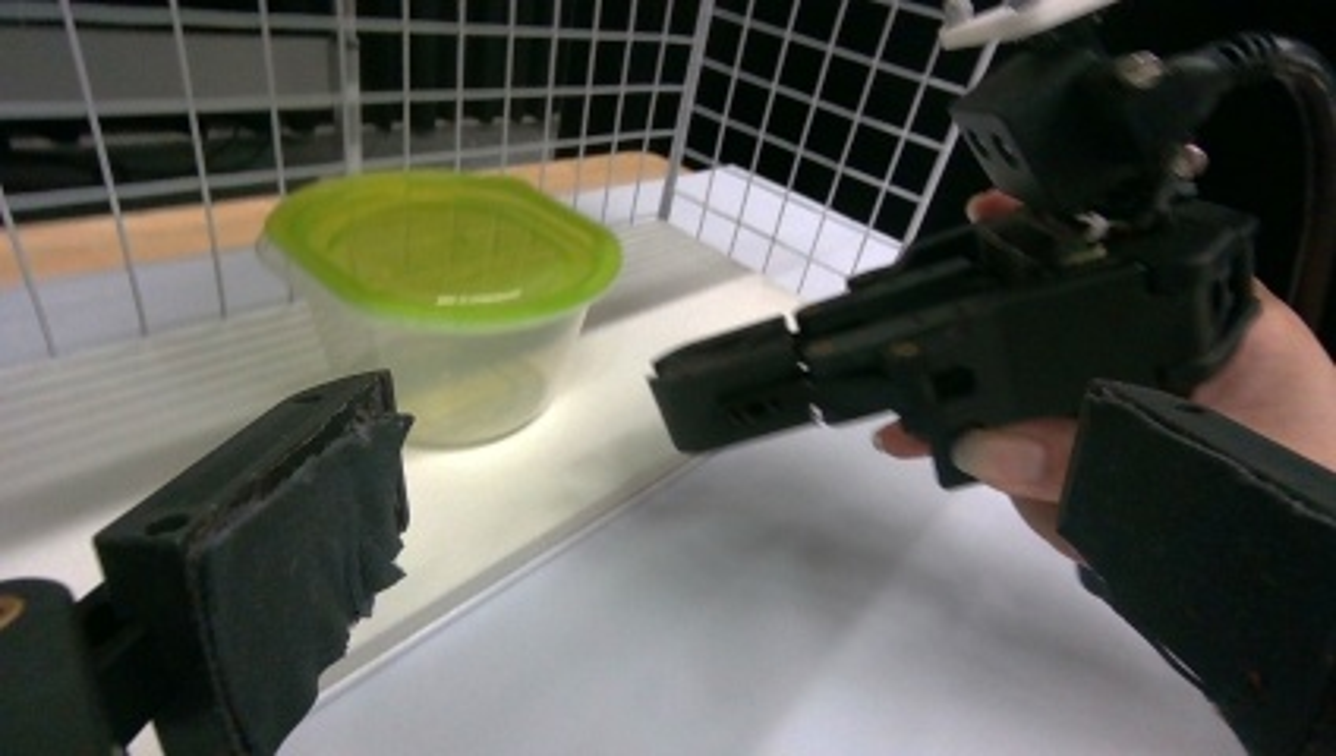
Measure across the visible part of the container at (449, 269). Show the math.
Real span: about 10.0 cm
Edge pixels: (280, 202), (558, 364)
Span in pixels = sqrt((558 - 280)^2 + (364 - 202)^2) = 322 px
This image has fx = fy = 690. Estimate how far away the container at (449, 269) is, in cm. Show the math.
Depth = focal length * real span / span in pixels = 690 * 10.0 / 322 = 21.4 cm
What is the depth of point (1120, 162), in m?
0.148
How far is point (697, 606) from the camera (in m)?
0.218
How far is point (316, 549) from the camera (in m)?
0.070
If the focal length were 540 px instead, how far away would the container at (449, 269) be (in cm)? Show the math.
Depth = focal length * real span / span in pixels = 540 * 10.0 / 322 = 16.8 cm
